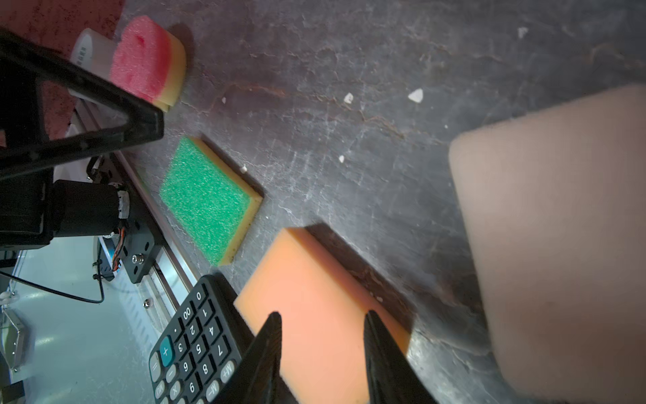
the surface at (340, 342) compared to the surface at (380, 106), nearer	the surface at (340, 342)
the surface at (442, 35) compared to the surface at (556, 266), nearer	the surface at (556, 266)
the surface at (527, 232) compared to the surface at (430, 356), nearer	the surface at (527, 232)
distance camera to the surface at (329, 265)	15.0 centimetres
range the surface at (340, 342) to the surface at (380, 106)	14.5 centimetres
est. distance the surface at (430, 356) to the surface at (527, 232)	8.7 centimetres
